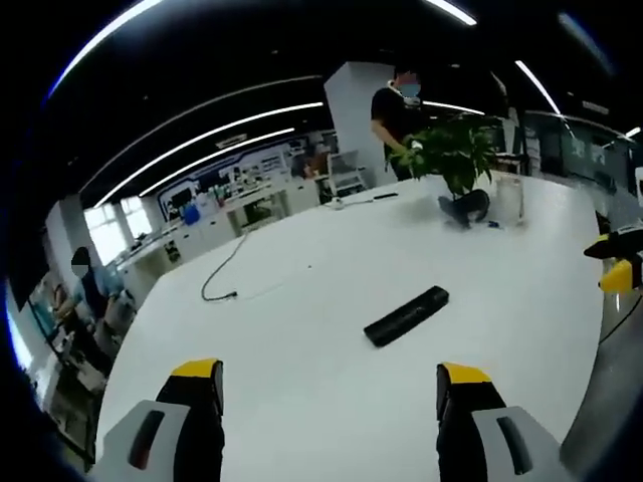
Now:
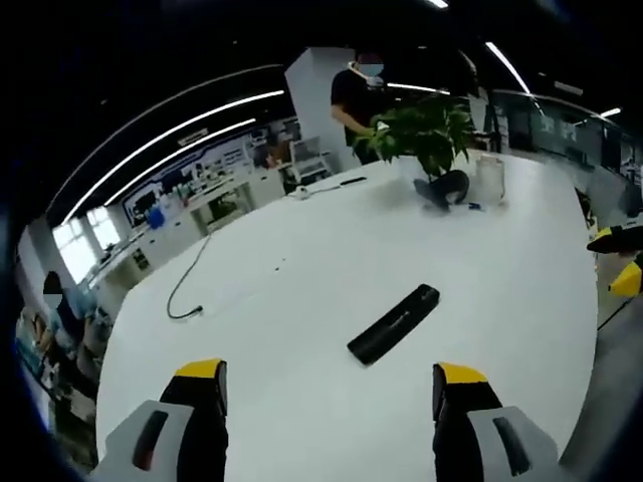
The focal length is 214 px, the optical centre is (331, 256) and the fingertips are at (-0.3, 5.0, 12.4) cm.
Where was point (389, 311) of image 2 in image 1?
[404, 305]
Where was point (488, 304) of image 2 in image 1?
[494, 309]
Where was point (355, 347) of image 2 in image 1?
[370, 332]
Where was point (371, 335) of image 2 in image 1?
[385, 323]
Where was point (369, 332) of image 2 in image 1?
[384, 320]
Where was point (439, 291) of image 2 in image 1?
[449, 293]
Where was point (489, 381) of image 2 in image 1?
[492, 381]
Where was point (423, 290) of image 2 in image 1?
[435, 291]
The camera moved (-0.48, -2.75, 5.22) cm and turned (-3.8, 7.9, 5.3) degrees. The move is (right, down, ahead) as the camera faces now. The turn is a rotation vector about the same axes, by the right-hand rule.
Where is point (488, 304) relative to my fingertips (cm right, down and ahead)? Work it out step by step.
In image 1: (494, 309)
Lens distortion: too large to triangulate
Estimated depth ≈ 24.1 cm
Right of the camera ≈ 22.7 cm
Down from the camera ≈ 7.0 cm
From the fingertips = (right, down, depth) - fingertips = (22.7, 7.0, 24.1) - (-0.3, 5.0, 12.4) = (23.0, 2.0, 11.7) cm
Between the fingers? no
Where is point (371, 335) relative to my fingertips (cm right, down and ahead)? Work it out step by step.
In image 1: (385, 323)
Lens distortion: small
Without the rotation = (385, 323) rotated by (3.8, -7.9, -5.3) degrees = (359, 303)
Parallax in y = 303 - 335 = -32 px
Pixels from centre = 303 - 256 = 47 px
Depth = (focal length · move down - pixels from centre · move ahead) / parallax = (214 · (-2.75) - 47 · 5.22) / (-32) = (-588.5 - 245.34) / (-32) = -833.84 / (-32) = 26.1 cm
Right of the camera ≈ 5.1 cm
Down from the camera ≈ 10.3 cm
From the fingertips = (right, down, depth) - fingertips = (5.1, 10.3, 26.1) - (-0.3, 5.0, 12.4) = (5.4, 5.3, 13.7) cm
Between the fingers? no
